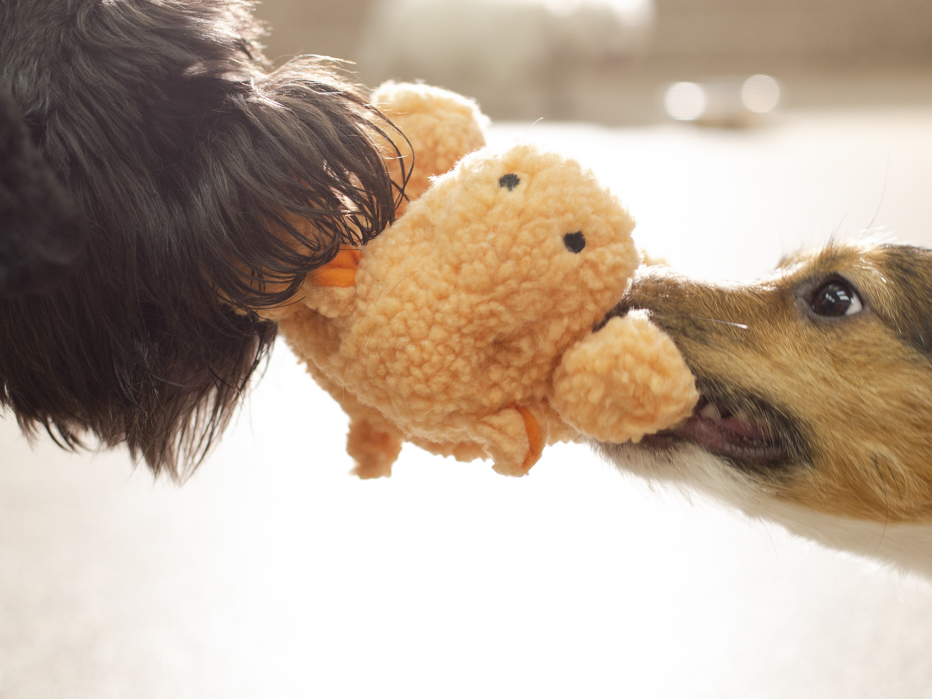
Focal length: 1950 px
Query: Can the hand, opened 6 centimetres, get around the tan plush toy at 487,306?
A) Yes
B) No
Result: B
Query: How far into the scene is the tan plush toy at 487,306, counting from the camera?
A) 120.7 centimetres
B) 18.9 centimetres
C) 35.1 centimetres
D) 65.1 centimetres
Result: D
